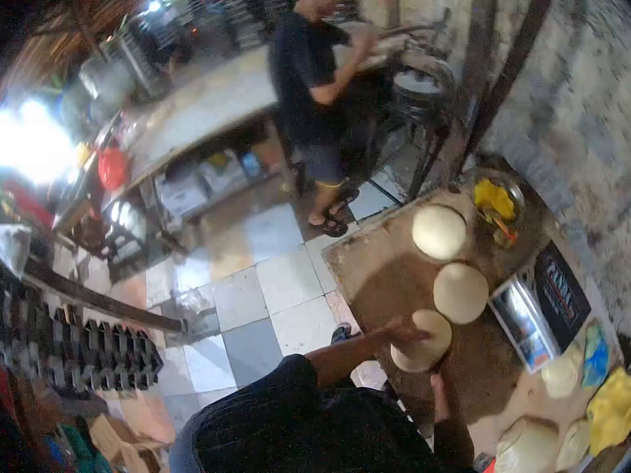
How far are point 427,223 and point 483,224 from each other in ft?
0.661

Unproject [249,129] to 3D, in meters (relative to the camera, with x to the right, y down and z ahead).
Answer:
(-0.439, -0.692, 1.425)

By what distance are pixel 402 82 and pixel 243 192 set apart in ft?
4.248

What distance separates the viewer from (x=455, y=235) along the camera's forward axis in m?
0.686

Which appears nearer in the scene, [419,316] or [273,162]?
[419,316]

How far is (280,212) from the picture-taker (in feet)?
5.787

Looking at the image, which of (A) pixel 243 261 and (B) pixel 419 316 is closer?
(B) pixel 419 316

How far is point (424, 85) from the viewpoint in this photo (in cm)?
100.9

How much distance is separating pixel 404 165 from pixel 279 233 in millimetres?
1049

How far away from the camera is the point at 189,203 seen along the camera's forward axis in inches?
63.60

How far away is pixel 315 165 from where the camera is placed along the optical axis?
5.415ft

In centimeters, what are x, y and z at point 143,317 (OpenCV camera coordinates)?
(-148.5, 68.6, 160.7)

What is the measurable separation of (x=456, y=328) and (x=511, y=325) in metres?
0.183

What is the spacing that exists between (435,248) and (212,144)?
140.6cm

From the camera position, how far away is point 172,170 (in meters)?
1.441

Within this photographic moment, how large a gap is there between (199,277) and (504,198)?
194.0 centimetres

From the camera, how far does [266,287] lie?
158.8 centimetres

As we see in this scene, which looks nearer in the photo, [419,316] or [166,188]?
[419,316]

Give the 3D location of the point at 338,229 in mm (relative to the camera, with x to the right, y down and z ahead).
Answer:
(156, -48, 1665)

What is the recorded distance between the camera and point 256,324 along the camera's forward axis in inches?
59.36

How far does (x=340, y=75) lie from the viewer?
0.673m
